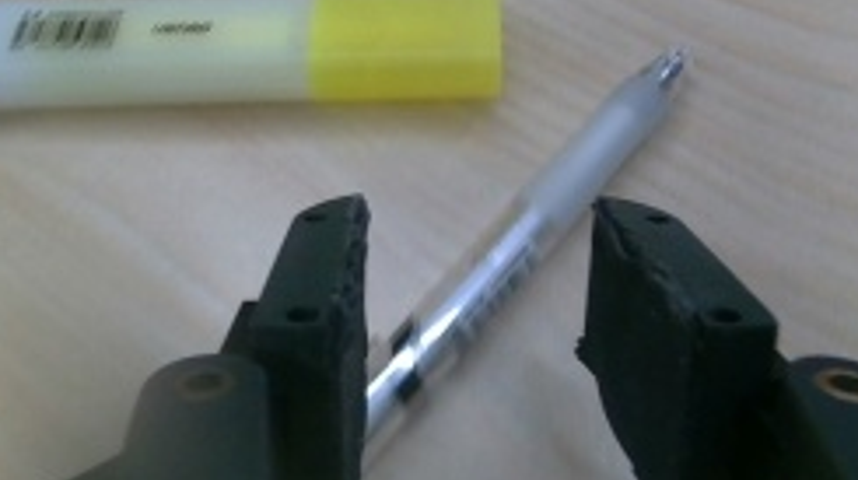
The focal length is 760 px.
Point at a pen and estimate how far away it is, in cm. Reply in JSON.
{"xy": [436, 331], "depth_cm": 13.2}
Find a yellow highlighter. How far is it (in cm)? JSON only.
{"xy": [365, 47], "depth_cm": 15.6}
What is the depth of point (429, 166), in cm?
16.0
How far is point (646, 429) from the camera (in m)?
0.081
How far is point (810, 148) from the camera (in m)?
0.157
